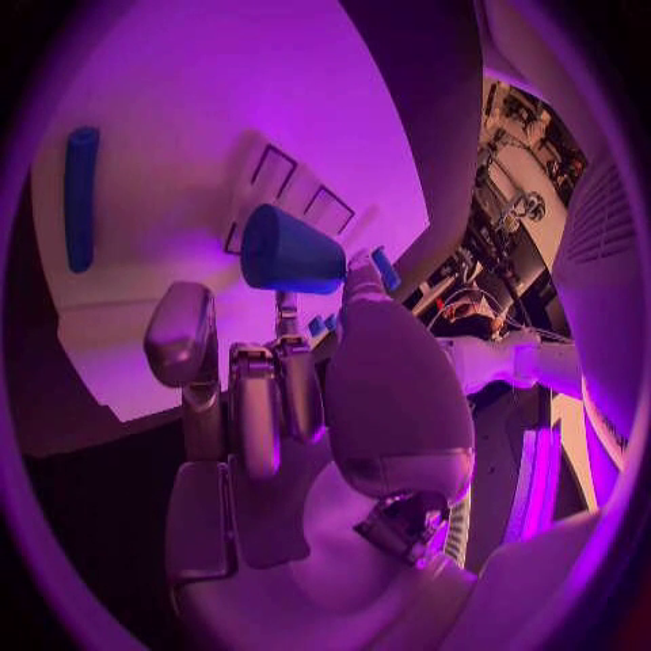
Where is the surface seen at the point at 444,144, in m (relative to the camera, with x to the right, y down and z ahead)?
(0.129, -0.152, 0.129)

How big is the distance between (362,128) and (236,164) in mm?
81

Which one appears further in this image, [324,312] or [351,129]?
[324,312]

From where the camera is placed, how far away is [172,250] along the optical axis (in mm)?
84

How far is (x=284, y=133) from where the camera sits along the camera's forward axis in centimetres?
7.4

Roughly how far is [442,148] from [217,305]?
0.845ft

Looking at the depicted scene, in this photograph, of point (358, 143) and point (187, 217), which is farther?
point (358, 143)

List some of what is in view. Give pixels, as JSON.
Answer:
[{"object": "blue peg", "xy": [82, 197]}]

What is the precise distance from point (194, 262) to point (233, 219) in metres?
0.036

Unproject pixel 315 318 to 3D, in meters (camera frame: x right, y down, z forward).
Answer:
(-0.009, -0.009, 0.268)

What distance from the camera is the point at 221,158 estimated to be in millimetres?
67

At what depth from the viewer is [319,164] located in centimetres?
10.0

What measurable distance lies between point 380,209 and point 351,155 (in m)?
0.074

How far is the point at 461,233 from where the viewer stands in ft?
1.423

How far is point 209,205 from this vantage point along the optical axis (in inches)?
3.21

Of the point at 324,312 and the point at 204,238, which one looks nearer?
the point at 204,238

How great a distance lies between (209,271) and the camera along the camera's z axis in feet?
0.372

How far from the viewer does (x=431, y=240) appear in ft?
1.077
